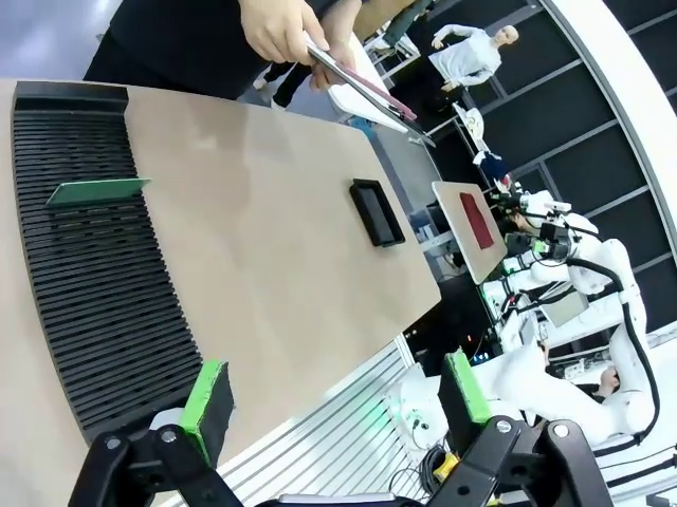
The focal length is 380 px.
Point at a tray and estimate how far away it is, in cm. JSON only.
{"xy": [378, 213], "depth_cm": 99.9}
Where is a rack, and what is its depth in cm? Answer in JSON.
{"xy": [105, 307], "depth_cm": 37.0}
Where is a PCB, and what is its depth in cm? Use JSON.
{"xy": [98, 192], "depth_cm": 37.9}
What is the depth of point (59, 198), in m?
0.35
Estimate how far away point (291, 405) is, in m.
0.55
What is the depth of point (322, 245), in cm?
77.5
